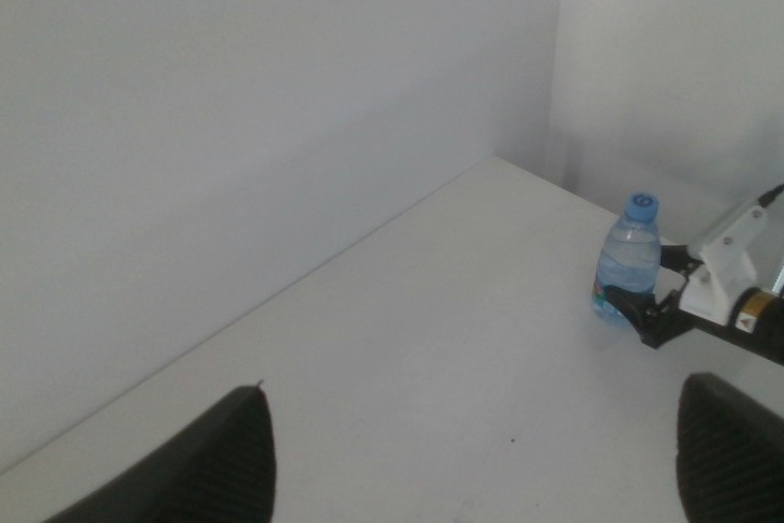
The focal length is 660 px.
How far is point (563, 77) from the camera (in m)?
1.00
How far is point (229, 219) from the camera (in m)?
0.71
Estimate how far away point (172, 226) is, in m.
0.66
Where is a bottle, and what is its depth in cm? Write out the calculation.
Position in the image: (630, 257)
Edges: (600, 251), (657, 265)
Span in the image = √((657 - 600)² + (265 - 251)²) = 59 px
Physical span ≈ 5.8 cm
Distance from the camera = focal length · physical span / span in the image = 660 · 5.8 / 59 = 64.9 cm
